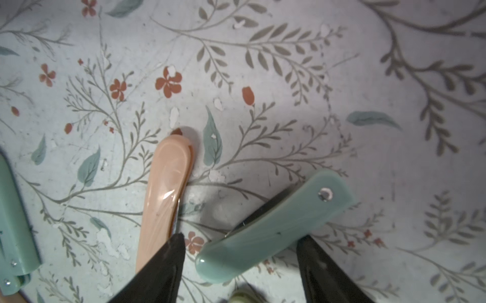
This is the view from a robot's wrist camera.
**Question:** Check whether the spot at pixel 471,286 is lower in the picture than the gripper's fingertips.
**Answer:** Yes.

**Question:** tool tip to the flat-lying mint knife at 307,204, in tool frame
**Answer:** It's 34 millimeters to the right, 25 millimeters up and 4 millimeters forward.

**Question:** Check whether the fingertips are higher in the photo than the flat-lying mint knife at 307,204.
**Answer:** No.

